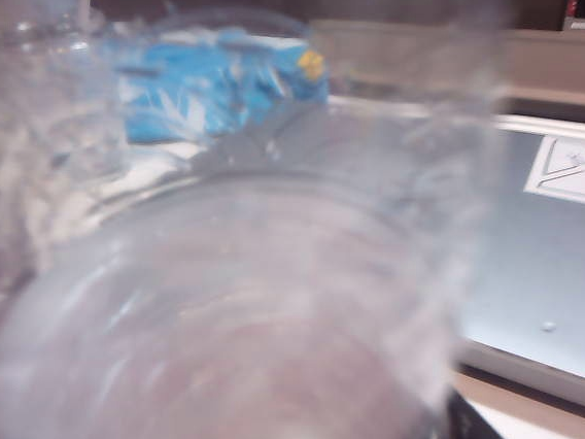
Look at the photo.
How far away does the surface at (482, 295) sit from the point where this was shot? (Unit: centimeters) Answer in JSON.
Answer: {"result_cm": 20.8}
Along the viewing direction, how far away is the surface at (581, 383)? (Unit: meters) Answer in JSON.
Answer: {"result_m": 0.171}
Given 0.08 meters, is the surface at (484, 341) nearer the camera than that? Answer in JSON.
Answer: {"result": false}
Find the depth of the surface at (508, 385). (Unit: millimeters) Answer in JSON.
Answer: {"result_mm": 193}
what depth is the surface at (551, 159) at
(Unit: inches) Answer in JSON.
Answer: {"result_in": 12.2}
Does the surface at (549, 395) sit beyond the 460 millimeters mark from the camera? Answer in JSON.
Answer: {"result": false}
